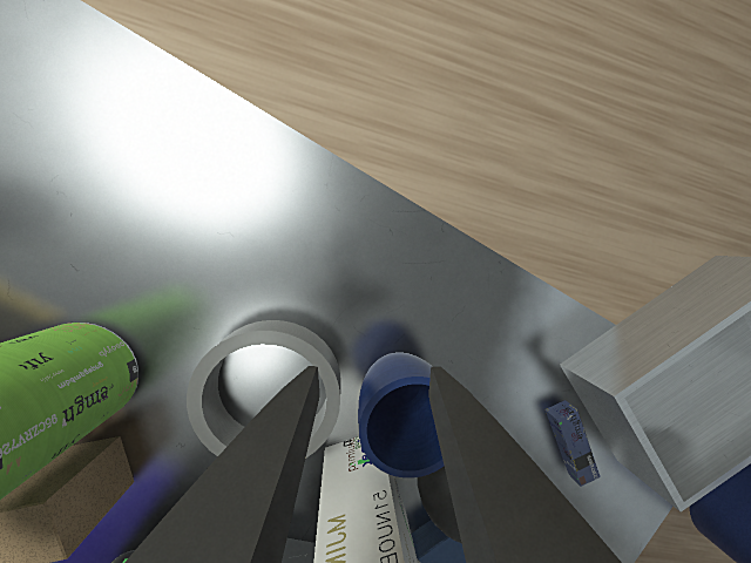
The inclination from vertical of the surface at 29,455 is 1°.
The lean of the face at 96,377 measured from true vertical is 0°.
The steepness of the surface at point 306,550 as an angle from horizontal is 90°.
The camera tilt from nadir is 10°.
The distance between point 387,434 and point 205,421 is 11.4 cm.
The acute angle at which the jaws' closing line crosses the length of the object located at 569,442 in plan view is 66°.
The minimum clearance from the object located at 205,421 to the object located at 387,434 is 1.2 cm.
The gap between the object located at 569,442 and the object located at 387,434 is 9.4 cm.
